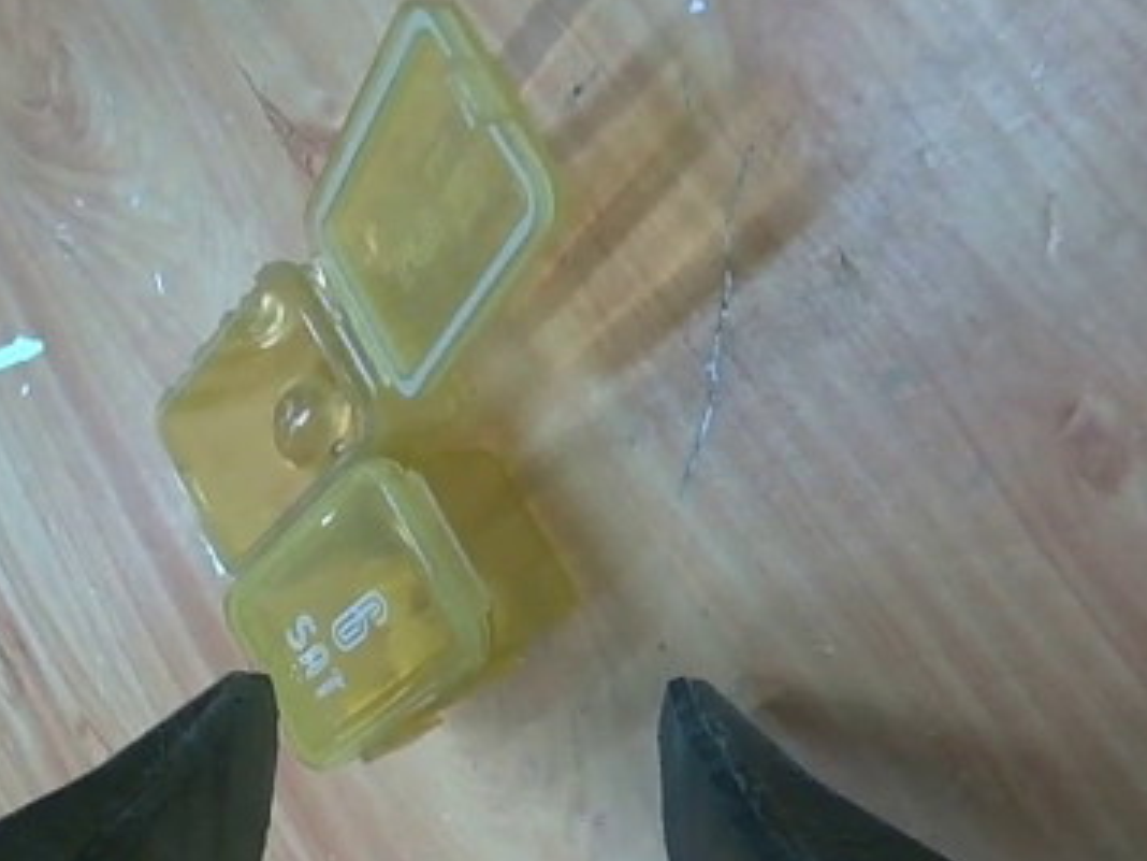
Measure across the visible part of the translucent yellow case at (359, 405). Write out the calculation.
Real span ~ 8.0 cm
Edge pixels: (352, 109), (368, 757)
Apparent span = sqrt((368 - 352)**2 + (757 - 109)**2) = 648 px
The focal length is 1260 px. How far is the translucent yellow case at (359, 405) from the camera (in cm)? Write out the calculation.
Depth = focal length * real span / apparent span = 1260 * 8.0 / 648 = 15.6 cm
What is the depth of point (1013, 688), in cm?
13.0
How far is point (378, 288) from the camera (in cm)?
14.6
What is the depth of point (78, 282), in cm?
22.1
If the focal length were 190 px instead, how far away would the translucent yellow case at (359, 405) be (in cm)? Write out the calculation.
Depth = focal length * real span / apparent span = 190 * 8.0 / 648 = 2.3 cm
